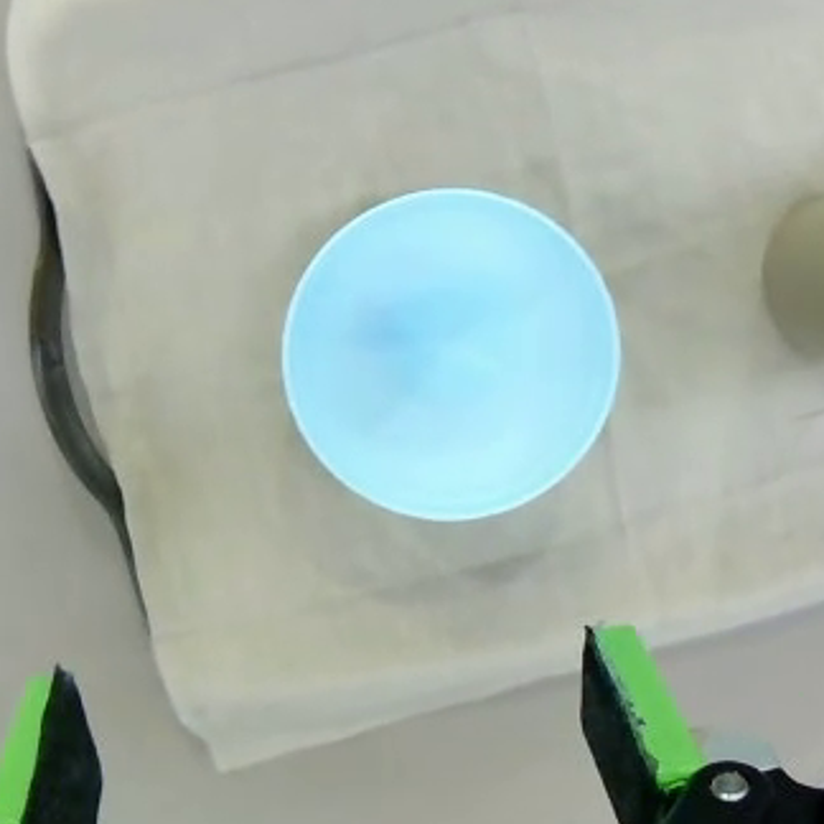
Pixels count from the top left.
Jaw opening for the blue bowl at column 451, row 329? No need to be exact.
11 cm
